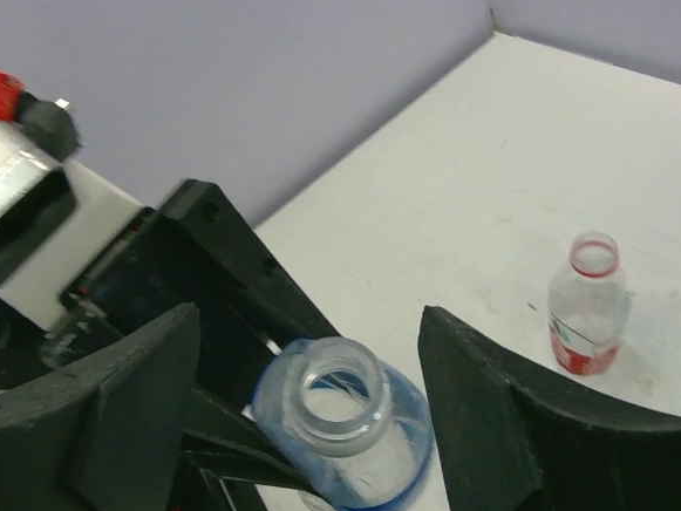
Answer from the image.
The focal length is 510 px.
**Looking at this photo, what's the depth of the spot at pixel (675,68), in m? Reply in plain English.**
Looking through the camera, the spot at pixel (675,68) is about 0.644m away.

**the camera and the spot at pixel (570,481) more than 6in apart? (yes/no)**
No.

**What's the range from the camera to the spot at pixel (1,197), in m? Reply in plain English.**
The range from the camera to the spot at pixel (1,197) is 0.144m.

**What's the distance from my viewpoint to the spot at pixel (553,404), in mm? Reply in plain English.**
The distance between the lens and the spot at pixel (553,404) is 77mm.

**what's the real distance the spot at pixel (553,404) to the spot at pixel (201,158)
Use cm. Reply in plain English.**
The real-world distance between the spot at pixel (553,404) and the spot at pixel (201,158) is approximately 67.6cm.

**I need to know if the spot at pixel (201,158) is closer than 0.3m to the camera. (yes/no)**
No.

